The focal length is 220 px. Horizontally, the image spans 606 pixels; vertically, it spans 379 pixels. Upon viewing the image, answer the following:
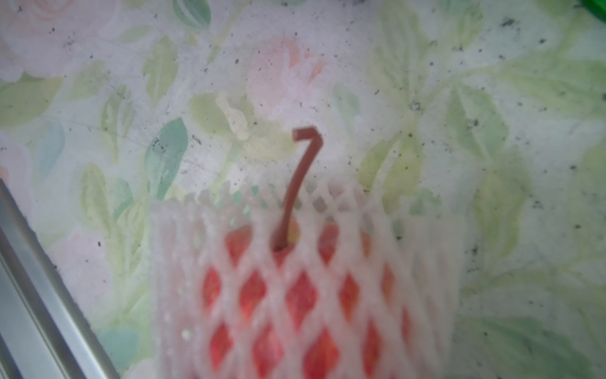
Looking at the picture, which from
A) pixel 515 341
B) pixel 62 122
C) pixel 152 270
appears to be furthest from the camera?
pixel 62 122

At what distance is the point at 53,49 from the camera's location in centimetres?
14.3

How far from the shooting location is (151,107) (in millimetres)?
127

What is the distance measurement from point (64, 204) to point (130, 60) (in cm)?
8.7

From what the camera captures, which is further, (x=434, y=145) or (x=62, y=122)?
(x=62, y=122)

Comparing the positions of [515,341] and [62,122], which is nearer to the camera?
[515,341]

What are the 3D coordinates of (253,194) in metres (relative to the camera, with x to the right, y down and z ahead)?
(-0.025, 0.003, 0.111)

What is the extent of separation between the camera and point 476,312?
9.3cm

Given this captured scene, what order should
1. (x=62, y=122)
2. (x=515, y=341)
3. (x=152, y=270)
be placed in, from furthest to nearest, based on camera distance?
(x=62, y=122), (x=152, y=270), (x=515, y=341)

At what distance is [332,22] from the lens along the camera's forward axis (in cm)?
12.0

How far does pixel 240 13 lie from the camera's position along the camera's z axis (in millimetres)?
128

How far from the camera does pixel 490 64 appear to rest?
0.107 meters

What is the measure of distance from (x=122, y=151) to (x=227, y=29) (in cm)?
8.6

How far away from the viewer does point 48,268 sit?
12.3cm

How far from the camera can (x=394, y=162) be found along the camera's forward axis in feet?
0.346

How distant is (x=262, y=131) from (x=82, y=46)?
129mm

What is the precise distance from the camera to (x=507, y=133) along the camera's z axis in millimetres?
101

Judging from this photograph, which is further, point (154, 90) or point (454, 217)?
point (154, 90)

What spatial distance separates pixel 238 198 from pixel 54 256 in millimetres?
111

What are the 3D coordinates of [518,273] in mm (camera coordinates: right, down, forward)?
(91, 33, 93)

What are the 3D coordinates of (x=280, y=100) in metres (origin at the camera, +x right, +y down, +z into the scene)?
(-0.012, -0.043, 0.118)

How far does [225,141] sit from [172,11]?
8.5 cm

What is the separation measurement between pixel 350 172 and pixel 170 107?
0.343 ft
